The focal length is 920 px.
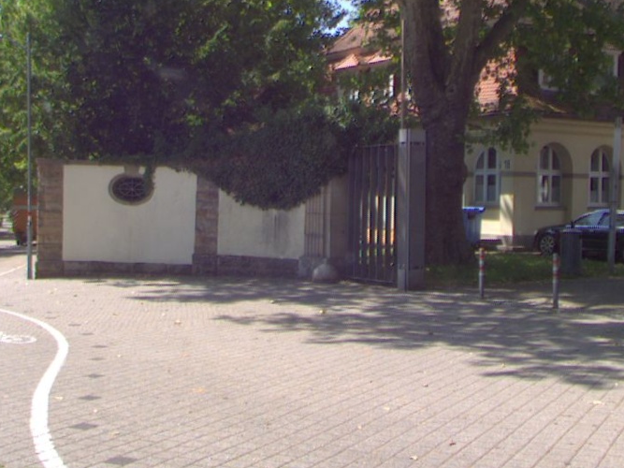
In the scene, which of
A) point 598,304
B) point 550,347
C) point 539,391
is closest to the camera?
point 539,391

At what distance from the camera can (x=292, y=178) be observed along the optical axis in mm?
20240

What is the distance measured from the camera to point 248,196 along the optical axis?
21.3 meters

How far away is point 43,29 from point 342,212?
31.2 ft

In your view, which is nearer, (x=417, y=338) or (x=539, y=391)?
(x=539, y=391)

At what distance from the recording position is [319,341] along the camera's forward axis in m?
11.1

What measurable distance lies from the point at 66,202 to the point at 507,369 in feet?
50.0

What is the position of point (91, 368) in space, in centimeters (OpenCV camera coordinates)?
(-215, 125, 880)

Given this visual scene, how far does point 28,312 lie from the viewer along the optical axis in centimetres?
1392

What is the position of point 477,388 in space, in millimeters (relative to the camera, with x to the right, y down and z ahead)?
(1423, 1285, 8072)

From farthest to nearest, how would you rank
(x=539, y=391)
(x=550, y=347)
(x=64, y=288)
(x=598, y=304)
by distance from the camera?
1. (x=64, y=288)
2. (x=598, y=304)
3. (x=550, y=347)
4. (x=539, y=391)

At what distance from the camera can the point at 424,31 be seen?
20591mm

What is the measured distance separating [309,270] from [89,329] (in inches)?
334

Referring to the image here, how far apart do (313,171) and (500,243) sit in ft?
37.8

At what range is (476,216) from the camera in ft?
96.2

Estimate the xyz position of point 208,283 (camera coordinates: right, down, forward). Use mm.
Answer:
(-2279, 1016, 19850)

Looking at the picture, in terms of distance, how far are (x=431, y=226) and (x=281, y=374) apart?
13631mm

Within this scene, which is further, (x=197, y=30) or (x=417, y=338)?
(x=197, y=30)

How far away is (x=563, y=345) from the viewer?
11.2m

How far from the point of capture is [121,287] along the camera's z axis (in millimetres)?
18546

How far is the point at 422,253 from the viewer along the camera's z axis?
59.2 feet

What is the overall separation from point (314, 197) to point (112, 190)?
5.51 metres

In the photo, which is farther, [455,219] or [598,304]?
[455,219]
